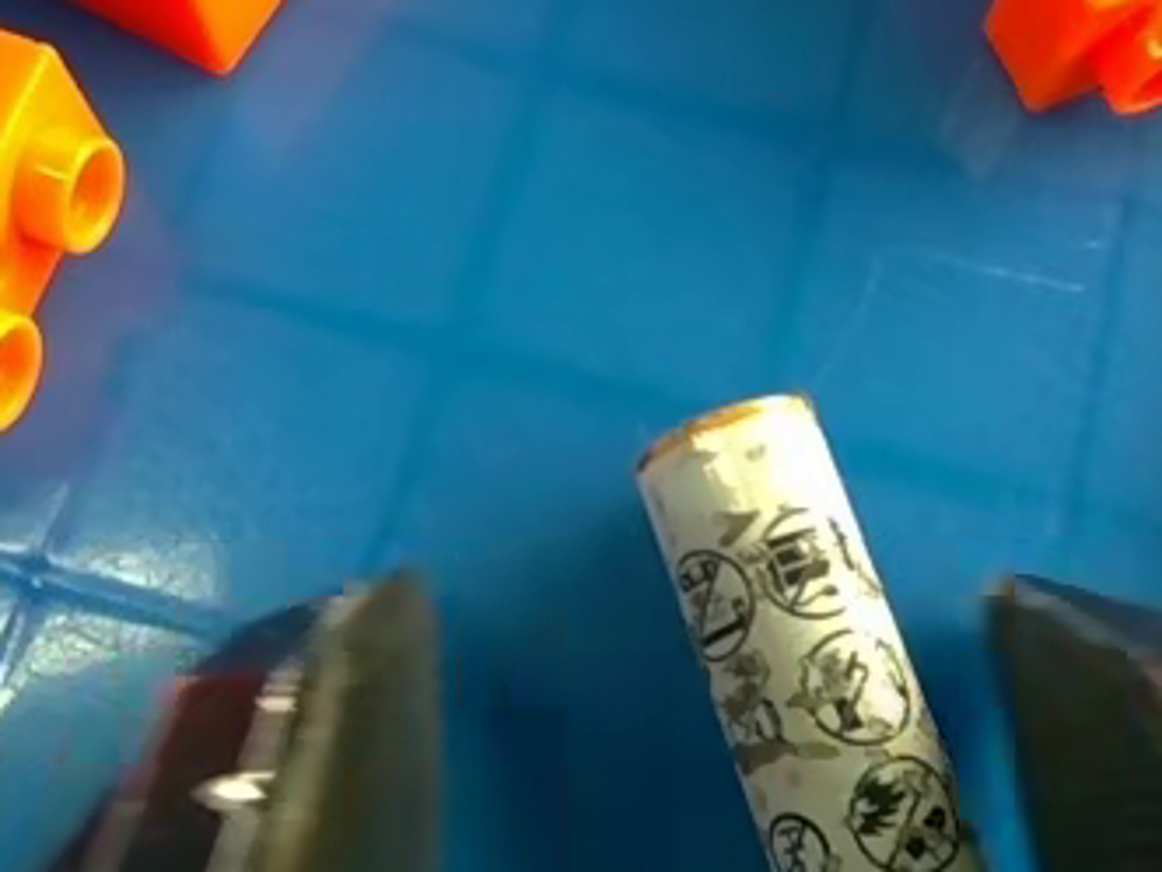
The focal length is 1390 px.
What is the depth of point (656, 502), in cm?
9.5
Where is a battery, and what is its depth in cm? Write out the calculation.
Pixel: (845, 754)
Edge pixels: (746, 796), (937, 726)
Apparent span = √((937 − 746)² + (796 − 726)²) = 203 px
Actual span ≈ 1.3 cm
Distance from the camera = focal length × actual span ÷ apparent span = 1390 × 1.3 ÷ 203 = 8.9 cm
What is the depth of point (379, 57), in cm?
11.7
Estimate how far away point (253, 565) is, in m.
0.11
